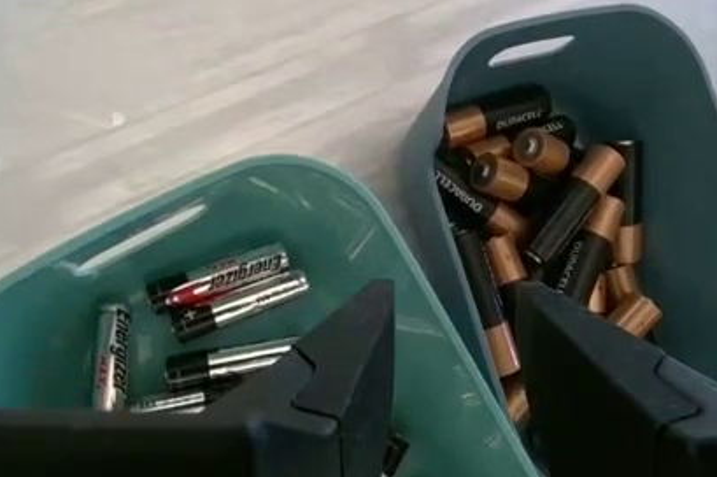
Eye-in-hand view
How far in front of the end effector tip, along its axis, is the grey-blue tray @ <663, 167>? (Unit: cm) 10.6 centimetres.
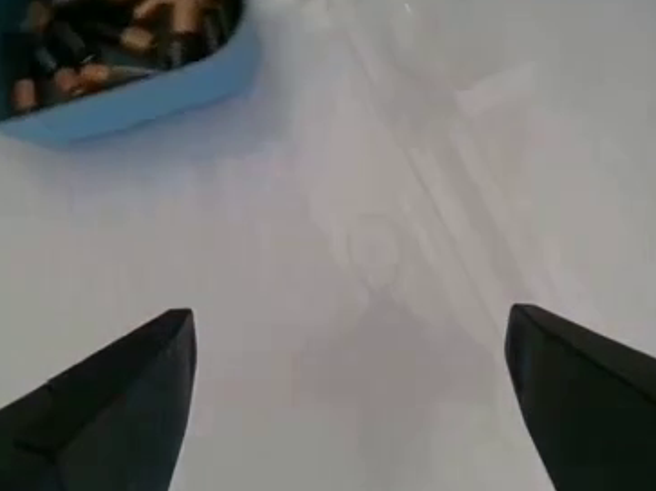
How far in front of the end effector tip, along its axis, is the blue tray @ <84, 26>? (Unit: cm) 24.3 centimetres.
